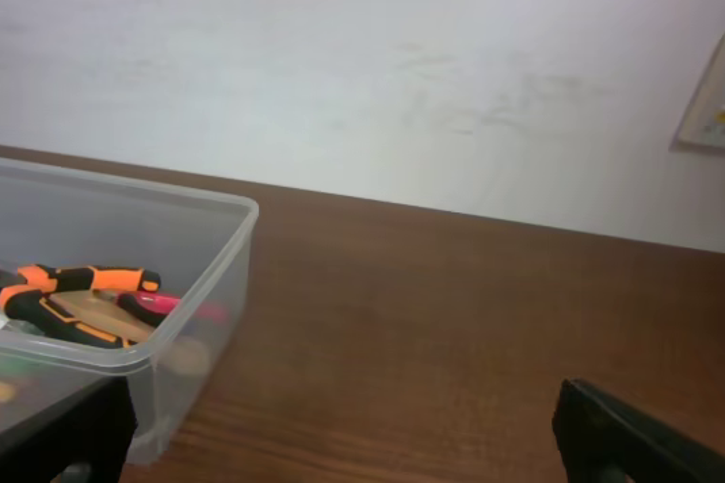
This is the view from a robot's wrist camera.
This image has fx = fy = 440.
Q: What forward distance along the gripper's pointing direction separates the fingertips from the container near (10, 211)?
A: Something like 290 millimetres.
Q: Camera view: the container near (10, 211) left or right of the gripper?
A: Pretty sure it's left.
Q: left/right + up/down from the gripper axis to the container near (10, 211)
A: You'd move 296 millimetres to the left and 69 millimetres down.
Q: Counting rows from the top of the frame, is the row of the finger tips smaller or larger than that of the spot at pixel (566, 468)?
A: The row number is smaller for the finger tips.
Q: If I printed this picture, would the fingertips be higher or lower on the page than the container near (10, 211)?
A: The fingertips are lower in the picture.
